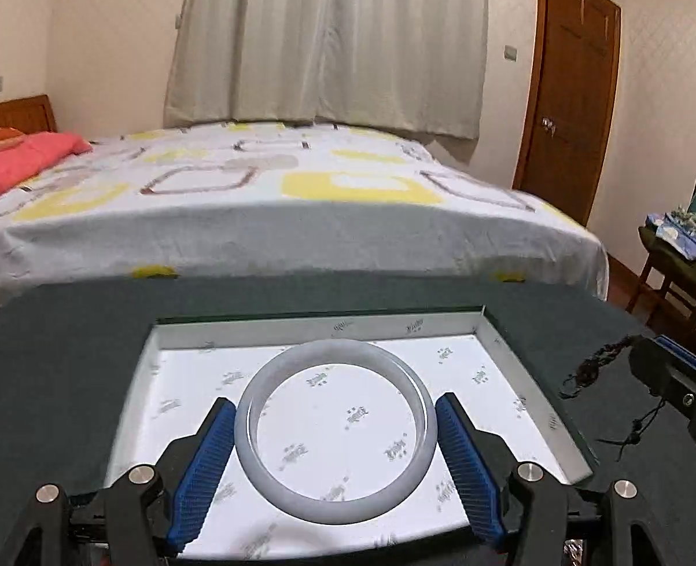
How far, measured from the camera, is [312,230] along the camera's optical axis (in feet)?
1.64

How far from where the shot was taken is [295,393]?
0.897 ft

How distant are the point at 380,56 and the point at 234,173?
1333 millimetres

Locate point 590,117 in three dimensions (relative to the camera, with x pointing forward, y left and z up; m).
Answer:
(1.814, -1.658, 1.172)

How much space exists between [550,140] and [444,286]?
6.628 feet

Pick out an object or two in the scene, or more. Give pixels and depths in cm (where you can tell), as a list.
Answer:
- pale bangle [334, 434]
- white-lined tray [522, 381]: 28.3 cm

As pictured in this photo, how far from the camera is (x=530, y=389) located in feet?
0.89

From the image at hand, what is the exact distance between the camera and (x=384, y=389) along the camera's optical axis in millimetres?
286

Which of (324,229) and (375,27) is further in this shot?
(375,27)

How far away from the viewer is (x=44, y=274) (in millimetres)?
434

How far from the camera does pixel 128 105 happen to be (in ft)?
4.89

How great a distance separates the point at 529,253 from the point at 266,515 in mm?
563

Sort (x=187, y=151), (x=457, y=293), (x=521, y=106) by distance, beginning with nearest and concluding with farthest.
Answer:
(x=457, y=293) < (x=187, y=151) < (x=521, y=106)

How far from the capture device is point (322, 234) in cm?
50.2

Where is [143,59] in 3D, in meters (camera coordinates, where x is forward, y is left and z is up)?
(1.386, 1.069, 1.231)

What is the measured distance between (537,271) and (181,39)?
6.119 feet

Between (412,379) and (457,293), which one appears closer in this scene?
(412,379)

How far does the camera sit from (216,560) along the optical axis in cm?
12.7
